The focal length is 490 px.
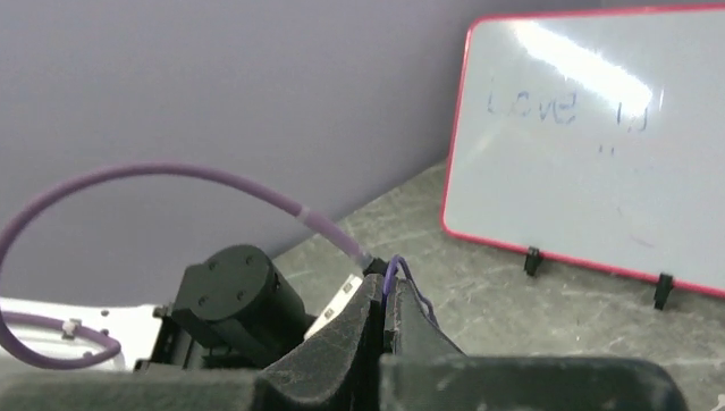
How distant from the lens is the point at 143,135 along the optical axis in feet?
2.035

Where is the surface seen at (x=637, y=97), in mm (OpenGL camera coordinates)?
(310, 123, -532)

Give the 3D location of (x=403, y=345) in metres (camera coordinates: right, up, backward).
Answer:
(0.008, -0.026, -0.089)

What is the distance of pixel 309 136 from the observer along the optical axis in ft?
2.329

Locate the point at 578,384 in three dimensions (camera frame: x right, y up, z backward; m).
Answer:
(0.015, -0.012, -0.032)

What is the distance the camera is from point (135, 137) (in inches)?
24.31

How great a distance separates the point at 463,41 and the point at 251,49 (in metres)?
0.302

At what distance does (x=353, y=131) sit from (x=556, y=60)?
295 mm

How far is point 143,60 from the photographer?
572 mm

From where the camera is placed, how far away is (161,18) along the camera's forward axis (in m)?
0.555

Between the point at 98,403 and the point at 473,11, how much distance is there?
74.0 cm

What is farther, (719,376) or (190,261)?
(190,261)

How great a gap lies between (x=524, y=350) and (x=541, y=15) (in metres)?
0.411

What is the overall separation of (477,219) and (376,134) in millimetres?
206

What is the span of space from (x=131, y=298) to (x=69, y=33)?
1.260 feet

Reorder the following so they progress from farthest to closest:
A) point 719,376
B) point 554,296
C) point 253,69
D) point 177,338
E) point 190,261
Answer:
point 190,261, point 253,69, point 554,296, point 719,376, point 177,338

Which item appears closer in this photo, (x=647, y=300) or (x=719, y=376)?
(x=719, y=376)

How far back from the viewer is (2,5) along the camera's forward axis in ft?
1.644

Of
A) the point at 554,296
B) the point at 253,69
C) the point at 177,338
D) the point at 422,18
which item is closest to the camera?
the point at 177,338

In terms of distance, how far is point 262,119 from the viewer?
66.7 centimetres

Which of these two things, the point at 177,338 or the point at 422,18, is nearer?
the point at 177,338

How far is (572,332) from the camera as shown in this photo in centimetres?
54.7

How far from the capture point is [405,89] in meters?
0.725
